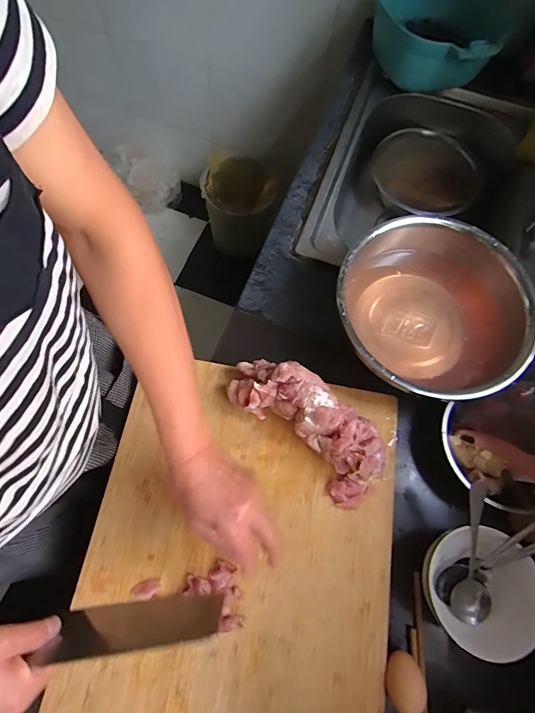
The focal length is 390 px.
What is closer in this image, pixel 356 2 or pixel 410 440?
pixel 410 440

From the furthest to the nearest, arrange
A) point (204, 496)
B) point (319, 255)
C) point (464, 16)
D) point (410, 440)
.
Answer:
point (464, 16)
point (319, 255)
point (410, 440)
point (204, 496)

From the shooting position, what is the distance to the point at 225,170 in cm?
127.3

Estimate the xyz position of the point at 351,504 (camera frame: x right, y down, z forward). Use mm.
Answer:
(100, 178, 479)

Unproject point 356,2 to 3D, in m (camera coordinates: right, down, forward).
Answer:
(0.182, -0.731, 0.795)

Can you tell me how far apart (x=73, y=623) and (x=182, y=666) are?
0.408 feet

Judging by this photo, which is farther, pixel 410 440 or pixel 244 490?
pixel 410 440

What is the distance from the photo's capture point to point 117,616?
1.272ft

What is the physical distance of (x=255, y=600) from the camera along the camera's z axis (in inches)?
17.55

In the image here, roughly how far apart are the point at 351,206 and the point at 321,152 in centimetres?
22.1

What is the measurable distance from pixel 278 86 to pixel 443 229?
83.5cm

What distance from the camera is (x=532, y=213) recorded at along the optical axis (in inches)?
27.25

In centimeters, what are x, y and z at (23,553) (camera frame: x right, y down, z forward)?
(-28.9, 23.3, 45.7)

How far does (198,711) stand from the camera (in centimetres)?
40.6

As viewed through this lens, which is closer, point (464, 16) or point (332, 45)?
point (464, 16)

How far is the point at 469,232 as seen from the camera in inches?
21.09

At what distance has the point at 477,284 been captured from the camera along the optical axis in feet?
1.81

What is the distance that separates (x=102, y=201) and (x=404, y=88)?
0.75 metres

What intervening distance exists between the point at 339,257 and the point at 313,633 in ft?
1.66

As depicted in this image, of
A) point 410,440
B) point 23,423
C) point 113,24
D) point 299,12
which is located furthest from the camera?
point 113,24

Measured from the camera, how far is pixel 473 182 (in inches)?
31.71

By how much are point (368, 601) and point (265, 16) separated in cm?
122.8

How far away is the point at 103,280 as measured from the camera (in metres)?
0.31
